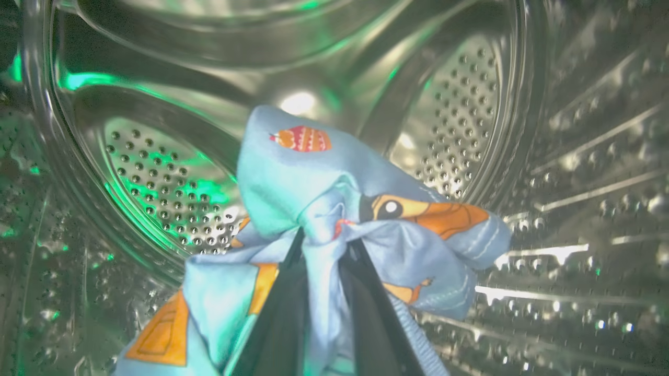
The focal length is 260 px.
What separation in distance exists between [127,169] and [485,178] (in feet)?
1.336

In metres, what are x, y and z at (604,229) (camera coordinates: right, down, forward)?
(0.225, 0.040, 0.201)

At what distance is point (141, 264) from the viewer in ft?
0.901

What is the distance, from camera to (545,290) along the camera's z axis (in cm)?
23.1

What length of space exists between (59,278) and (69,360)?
2.67 inches

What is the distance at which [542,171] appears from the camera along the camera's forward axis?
26.8 centimetres

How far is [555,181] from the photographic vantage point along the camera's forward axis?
253mm

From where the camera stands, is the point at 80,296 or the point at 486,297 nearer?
the point at 80,296

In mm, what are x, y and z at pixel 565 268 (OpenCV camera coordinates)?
(210, 80, 223)

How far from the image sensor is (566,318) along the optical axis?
206 millimetres

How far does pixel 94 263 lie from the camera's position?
0.237 meters

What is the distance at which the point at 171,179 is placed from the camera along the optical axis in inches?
11.21

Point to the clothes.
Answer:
(308, 178)

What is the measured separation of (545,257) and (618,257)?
61 mm

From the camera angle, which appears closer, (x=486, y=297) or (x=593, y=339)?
(x=593, y=339)

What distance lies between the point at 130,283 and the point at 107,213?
0.077m

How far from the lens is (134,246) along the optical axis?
0.275 meters
